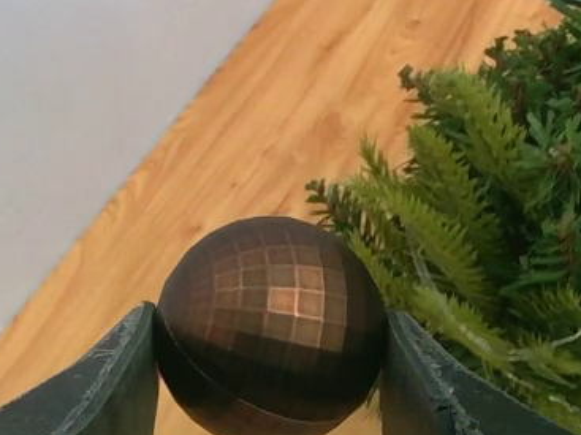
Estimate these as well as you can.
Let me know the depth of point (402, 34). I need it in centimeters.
70.5 centimeters from the camera.
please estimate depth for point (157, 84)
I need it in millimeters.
Somewhere near 627 millimeters.
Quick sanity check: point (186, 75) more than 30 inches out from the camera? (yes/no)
no
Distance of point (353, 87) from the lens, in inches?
Point (353, 87) sits about 26.5 inches away.
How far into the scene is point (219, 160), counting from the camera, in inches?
I'd say 25.2 inches.
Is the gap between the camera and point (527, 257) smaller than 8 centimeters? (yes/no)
no
